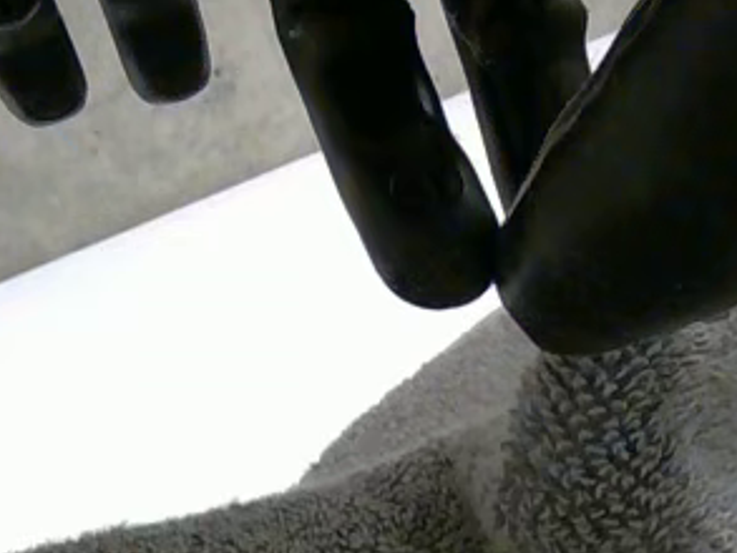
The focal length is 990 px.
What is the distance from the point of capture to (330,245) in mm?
538

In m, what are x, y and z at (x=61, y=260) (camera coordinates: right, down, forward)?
(-0.199, -0.009, 0.670)

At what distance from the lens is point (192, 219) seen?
681mm

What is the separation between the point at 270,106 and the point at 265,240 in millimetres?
199

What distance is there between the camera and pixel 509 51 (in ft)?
0.46

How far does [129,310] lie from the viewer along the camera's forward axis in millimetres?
528

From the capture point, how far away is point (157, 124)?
709mm

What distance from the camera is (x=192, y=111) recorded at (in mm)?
721

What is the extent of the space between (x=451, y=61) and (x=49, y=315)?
41.7 cm

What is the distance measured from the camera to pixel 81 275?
62.2 centimetres

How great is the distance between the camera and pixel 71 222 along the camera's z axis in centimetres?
68.3

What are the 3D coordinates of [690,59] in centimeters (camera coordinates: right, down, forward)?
(2.4, -1.6, 7.5)

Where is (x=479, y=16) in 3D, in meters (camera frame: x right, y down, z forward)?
(0.016, -0.036, 0.140)

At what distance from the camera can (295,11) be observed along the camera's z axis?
130 mm
